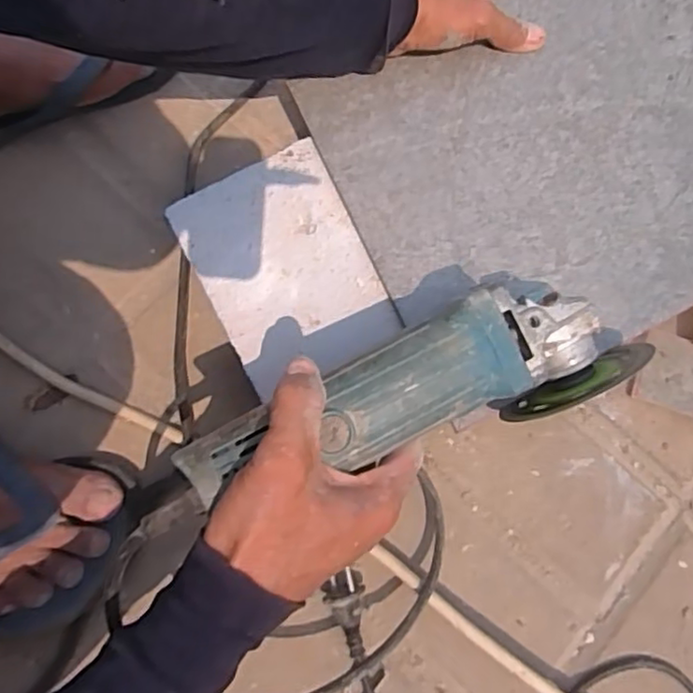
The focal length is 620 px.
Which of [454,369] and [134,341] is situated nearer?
[454,369]

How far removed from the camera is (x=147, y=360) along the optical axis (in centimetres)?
51.7

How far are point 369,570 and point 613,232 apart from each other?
30.2 centimetres

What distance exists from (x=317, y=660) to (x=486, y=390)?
0.252 m

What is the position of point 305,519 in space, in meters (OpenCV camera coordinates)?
(-0.016, 0.078, 0.308)

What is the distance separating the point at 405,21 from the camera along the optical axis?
0.402m

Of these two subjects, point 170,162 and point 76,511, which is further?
point 170,162

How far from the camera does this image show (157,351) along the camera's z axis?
51.6cm

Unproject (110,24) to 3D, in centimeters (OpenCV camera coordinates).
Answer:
(-11.4, -16.0, 30.3)

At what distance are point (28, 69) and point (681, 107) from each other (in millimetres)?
507

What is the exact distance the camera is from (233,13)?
0.333 metres

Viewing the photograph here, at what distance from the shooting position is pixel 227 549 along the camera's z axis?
0.991 feet

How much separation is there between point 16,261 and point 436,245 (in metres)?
0.355

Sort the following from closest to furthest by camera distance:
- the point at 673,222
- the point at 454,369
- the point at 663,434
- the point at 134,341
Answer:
the point at 454,369, the point at 673,222, the point at 663,434, the point at 134,341

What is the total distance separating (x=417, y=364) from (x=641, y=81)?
295 mm

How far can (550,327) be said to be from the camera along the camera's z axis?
1.140 ft

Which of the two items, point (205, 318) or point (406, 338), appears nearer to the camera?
point (406, 338)

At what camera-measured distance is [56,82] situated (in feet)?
1.676

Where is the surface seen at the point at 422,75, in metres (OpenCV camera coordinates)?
(0.059, -0.208, 0.446)

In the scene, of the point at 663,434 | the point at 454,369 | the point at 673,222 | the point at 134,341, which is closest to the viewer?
the point at 454,369

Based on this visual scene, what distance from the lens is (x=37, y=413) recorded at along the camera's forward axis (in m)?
0.522

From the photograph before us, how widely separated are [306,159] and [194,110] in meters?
0.165

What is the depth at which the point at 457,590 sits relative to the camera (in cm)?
47.2
